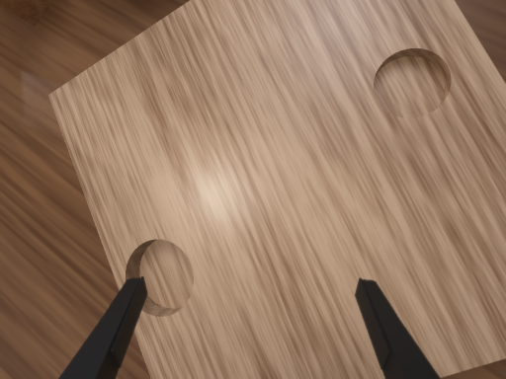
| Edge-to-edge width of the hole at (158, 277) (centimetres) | 3.7 centimetres |
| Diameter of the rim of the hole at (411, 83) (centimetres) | 2.9 centimetres |
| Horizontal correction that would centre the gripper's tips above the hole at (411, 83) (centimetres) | 9.4 centimetres |
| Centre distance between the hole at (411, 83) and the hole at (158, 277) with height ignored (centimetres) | 14.2 centimetres |
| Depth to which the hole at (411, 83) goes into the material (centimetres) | 0.7 centimetres |
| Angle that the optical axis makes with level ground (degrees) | 75 degrees |
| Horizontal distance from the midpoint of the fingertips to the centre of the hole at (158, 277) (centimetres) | 5.8 centimetres |
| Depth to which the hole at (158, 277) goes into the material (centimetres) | 1.2 centimetres |
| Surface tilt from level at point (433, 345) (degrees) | 0 degrees |
